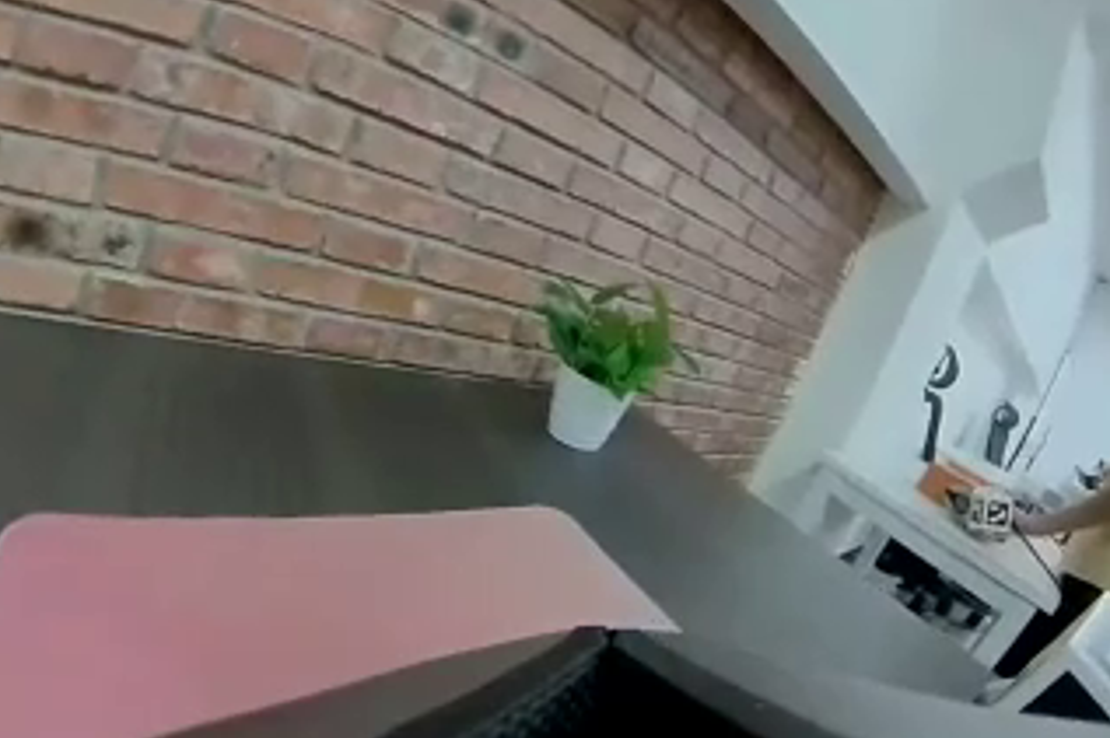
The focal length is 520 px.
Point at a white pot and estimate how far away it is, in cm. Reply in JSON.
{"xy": [586, 410], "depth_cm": 65.7}
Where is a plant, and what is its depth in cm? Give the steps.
Pixel: (604, 341)
Edge pixels: (597, 292), (639, 392)
Apparent size = √((639 - 597)² + (392 - 292)²) = 108 px
Real size ≈ 14.0 cm
Depth = focal length · real size / apparent size = 520 · 14.0 / 108 = 67.4 cm
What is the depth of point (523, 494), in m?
0.52
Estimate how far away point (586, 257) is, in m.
0.80
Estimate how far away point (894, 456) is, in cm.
153.7
